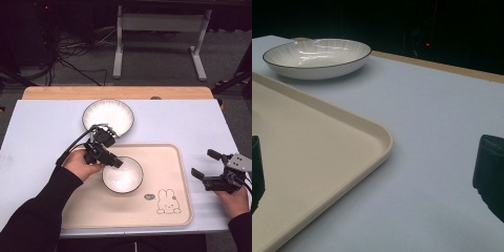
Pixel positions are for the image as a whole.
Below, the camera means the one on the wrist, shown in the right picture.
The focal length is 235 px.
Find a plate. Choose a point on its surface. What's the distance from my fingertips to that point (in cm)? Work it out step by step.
Where the fingertips would meet: pixel (364, 142), depth ~ 11.2 cm
Plate: pixel (317, 56), depth ~ 45.0 cm
Ahead = object depth - fingertip depth = 45.0 - 11.2 = 33.8 cm
Right of the fingertips ~ -6.5 cm
Down from the fingertips ~ -14.6 cm
Straight-line distance = sqrt(ahead**2 + right**2 + down**2) = sqrt(33.8**2 + (-6.5)**2 + (-14.6)**2) = 37.4 cm
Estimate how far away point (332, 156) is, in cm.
20.5
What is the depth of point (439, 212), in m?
0.156
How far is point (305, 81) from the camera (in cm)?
35.8
